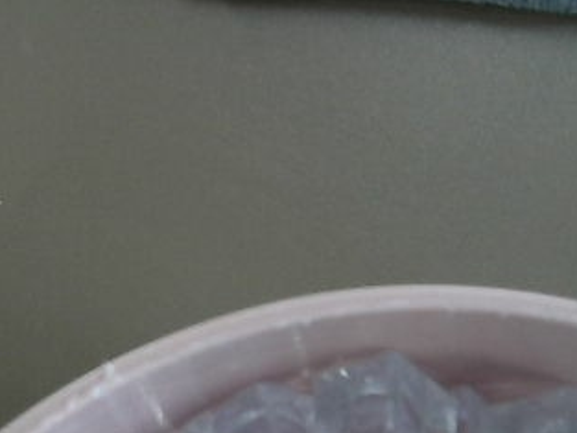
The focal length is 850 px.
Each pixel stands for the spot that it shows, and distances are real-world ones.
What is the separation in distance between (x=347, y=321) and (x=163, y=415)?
0.045 m

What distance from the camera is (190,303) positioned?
21.8 centimetres

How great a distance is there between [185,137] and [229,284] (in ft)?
0.135

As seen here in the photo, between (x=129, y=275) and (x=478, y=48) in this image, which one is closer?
(x=129, y=275)

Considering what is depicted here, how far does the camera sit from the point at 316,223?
0.742 ft

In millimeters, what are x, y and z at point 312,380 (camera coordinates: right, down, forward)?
(4, 30, 154)

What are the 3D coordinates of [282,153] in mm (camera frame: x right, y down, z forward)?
(-2, -17, 229)

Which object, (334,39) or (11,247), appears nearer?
(11,247)

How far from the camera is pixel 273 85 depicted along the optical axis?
9.13 inches

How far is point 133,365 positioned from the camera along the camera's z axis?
116mm

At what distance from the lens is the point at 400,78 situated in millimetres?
236

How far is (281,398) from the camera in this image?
15.5 centimetres

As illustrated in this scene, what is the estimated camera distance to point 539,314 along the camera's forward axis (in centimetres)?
12.3

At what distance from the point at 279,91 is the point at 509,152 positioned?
64 millimetres

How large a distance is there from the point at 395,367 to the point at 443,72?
0.362 feet

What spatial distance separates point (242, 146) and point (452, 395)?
3.86 inches

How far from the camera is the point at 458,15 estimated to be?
0.792 feet

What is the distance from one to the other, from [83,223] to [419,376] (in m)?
0.105

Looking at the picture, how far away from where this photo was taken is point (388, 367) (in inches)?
5.98

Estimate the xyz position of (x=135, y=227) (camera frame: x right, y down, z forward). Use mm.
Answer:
(-40, 3, 221)

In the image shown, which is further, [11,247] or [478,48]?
[478,48]
